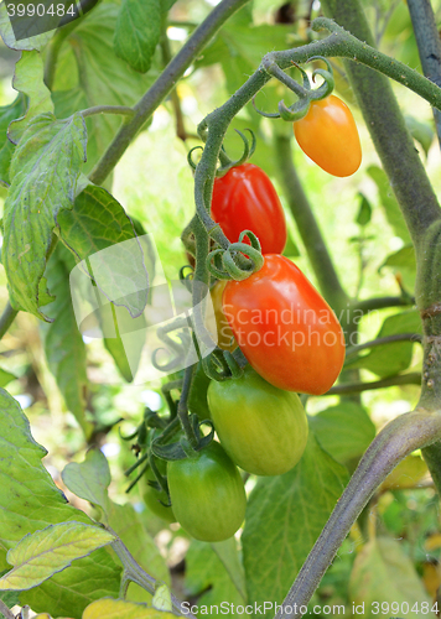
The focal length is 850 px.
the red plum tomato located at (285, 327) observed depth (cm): 24
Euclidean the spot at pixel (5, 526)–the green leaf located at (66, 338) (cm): 12
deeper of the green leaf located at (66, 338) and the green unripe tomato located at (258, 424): green leaf
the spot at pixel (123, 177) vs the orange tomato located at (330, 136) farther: spot at pixel (123, 177)
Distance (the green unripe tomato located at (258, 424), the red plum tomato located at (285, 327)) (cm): 3
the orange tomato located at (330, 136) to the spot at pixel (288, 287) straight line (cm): 4
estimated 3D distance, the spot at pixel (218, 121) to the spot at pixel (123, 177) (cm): 20
